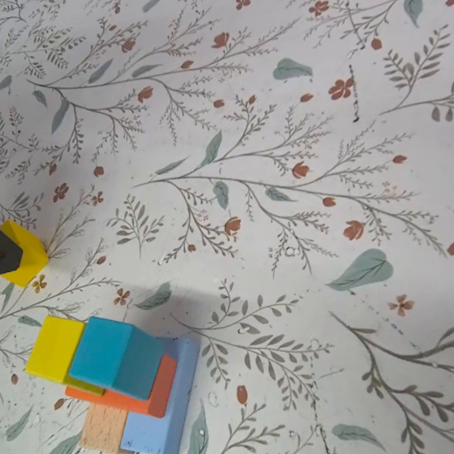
In the picture, would the yellow brick @ (x=60, y=330) be moved right or left to get to the orange block @ (x=153, y=408)?
(a) right
(b) left
a
In camera terms, the target is the light blue block @ (x=117, y=358): what left/right, up/down and forward/back move should the yellow brick @ (x=60, y=330) make to get there?
(a) 3.5 centimetres left, 1.0 centimetres down and 2.1 centimetres back
(b) 3.5 centimetres right, 1.0 centimetres down and 2.1 centimetres back
b
Would the light blue block @ (x=117, y=358) be narrow enough to fit between fingers spread 5 centimetres apart?
(a) No
(b) Yes
b
Relative to the photo, should the yellow brick @ (x=60, y=330) be pushed down or up so it arrives at the orange block @ (x=153, y=408)?
(a) up
(b) down
b
